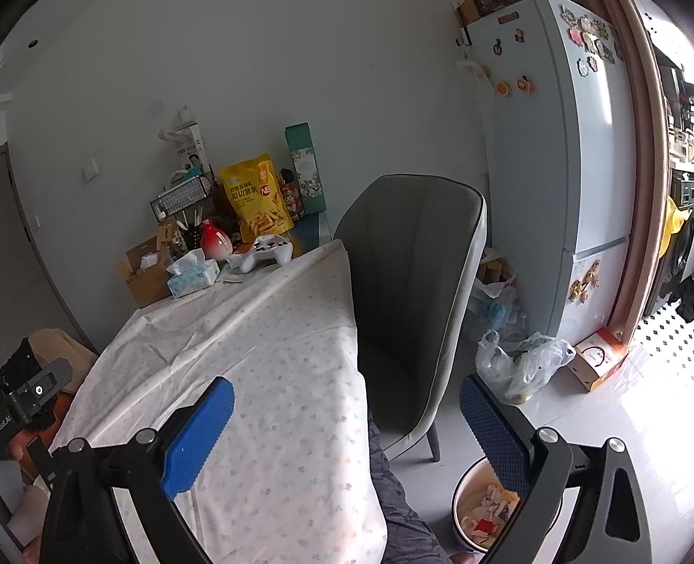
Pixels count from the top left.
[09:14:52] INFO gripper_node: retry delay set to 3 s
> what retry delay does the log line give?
3 s
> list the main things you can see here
table, chair, fridge, magnets, yellow snack bag, tissues, game controller, plastic bags, trash bin
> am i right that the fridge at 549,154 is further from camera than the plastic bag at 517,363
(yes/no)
No.
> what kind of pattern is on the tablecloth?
it has a small scattered print of little faded motifs on a pale background.
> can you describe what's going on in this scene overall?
it's a home interior with a cloth-covered table, and a bunch of snacks, boxes and small items piled at its far end. an upholstered chair is pulled up beside it, with a fridge, some bags and a bin over on the right. black gripper parts with blue pads stick into the bottom of the view.
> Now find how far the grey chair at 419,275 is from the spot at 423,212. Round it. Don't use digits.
Thirteen centimetres.
